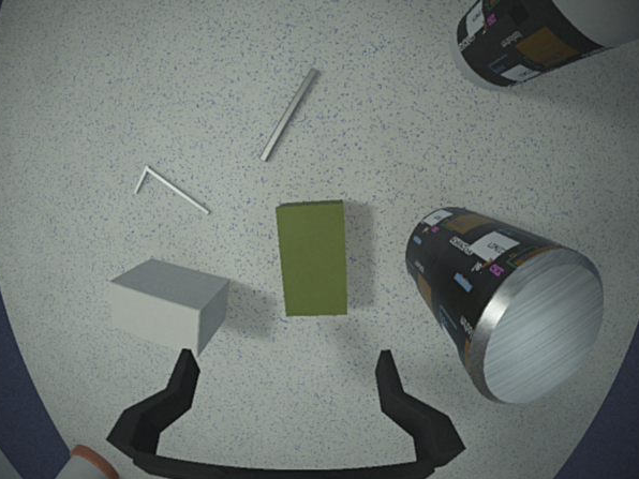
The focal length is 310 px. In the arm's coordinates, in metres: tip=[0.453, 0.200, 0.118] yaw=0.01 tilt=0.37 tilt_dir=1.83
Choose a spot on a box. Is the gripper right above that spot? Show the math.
Box: at (169, 304)
Going straight down, the gripper lands at: (300, 306)
Gap right in the image: about -0.074 m
Gap up in the image: about 0.010 m
Image right, in the arm's axes = (cos(yaw), sin(yaw)) = (cos(0.01), sin(0.01)) = (1.000, 0.010)
Image up, in the arm's axes = (-sin(yaw), cos(yaw)) = (-0.010, 1.000)
Move = gap right * image right + gap up * image up = -0.074 * (1.000, 0.010) + 0.010 * (-0.010, 1.000) = (-0.074, 0.009) m
New position = tip + move = (0.453, 0.200) + (-0.074, 0.009) = (0.379, 0.209) m
Length of the move = sqrt((-0.074)^2 + 0.009^2) = 0.075 m
Lined up (within 0.02 m)? 0.075 >= 0.02, so no
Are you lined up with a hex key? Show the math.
Hex key: at (172, 186)
Going straight down, the gripper lands at: (300, 306)
Gap right in the image: about -0.093 m
Gap up in the image: about 0.077 m
Image right, in the arm's axes = (cos(yaw), sin(yaw)) = (cos(0.01), sin(0.01)) = (1.000, 0.010)
Image up, in the arm's axes = (-sin(yaw), cos(yaw)) = (-0.010, 1.000)
Move = gap right * image right + gap up * image up = -0.093 * (1.000, 0.010) + 0.077 * (-0.010, 1.000) = (-0.094, 0.076) m
New position = tip + move = (0.453, 0.200) + (-0.094, 0.076) = (0.359, 0.276) m
Length of the move = sqrt((-0.094)^2 + 0.076^2) = 0.121 m
Lined up (within 0.02 m)? 0.121 >= 0.02, so no
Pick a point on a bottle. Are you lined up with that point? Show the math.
Bottle: at (540, 38)
Going straight down, the gripper lands at: (300, 306)
Gap right in the image: about 0.116 m
Gap up in the image: about 0.151 m
Image right, in the arm's axes = (cos(yaw), sin(yaw)) = (cos(0.01), sin(0.01)) = (1.000, 0.010)
Image up, in the arm's axes = (-sin(yaw), cos(yaw)) = (-0.010, 1.000)
Move = gap right * image right + gap up * image up = 0.116 * (1.000, 0.010) + 0.151 * (-0.010, 1.000) = (0.114, 0.152) m
New position = tip + move = (0.453, 0.200) + (0.114, 0.152) = (0.567, 0.352) m
Length of the move = sqrt(0.114^2 + 0.152^2) = 0.190 m
Lined up (within 0.02 m)? 0.190 >= 0.02, so no
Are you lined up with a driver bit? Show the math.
Driver bit: at (288, 114)
Going straight down, the gripper lands at: (300, 306)
Gap right in the image: about -0.008 m
Gap up in the image: about 0.120 m
Image right, in the arm's axes = (cos(yaw), sin(yaw)) = (cos(0.01), sin(0.01)) = (1.000, 0.010)
Image up, in the arm's axes = (-sin(yaw), cos(yaw)) = (-0.010, 1.000)
Move = gap right * image right + gap up * image up = -0.008 * (1.000, 0.010) + 0.120 * (-0.010, 1.000) = (-0.009, 0.120) m
New position = tip + move = (0.453, 0.200) + (-0.009, 0.120) = (0.444, 0.320) m
Length of the move = sqrt((-0.009)^2 + 0.120^2) = 0.120 m
Lined up (within 0.02 m)? 0.120 >= 0.02, so no
